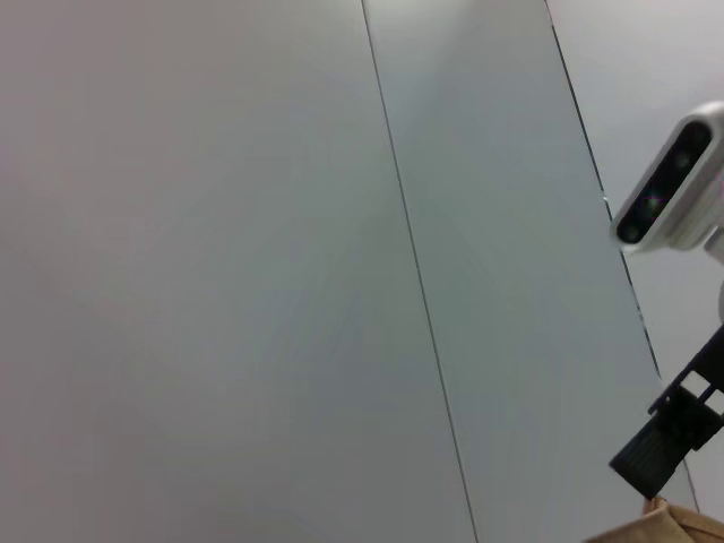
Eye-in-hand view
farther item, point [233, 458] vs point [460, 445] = Point [460, 445]
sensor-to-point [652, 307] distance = 89.5 cm
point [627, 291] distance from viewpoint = 90.8 cm
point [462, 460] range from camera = 62.6 cm
